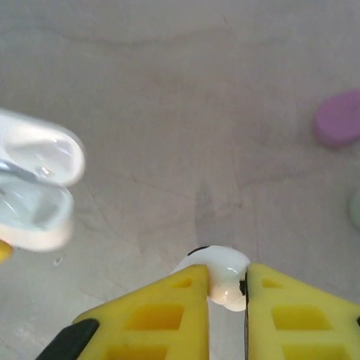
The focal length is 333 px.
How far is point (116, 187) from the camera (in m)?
0.297
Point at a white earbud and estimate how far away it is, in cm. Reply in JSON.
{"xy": [227, 271], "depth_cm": 9.3}
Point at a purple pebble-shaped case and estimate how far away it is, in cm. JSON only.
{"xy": [347, 117], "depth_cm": 27.4}
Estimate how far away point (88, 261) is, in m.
0.276
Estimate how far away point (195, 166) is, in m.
0.297
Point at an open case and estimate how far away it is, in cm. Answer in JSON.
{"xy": [14, 191], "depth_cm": 12.3}
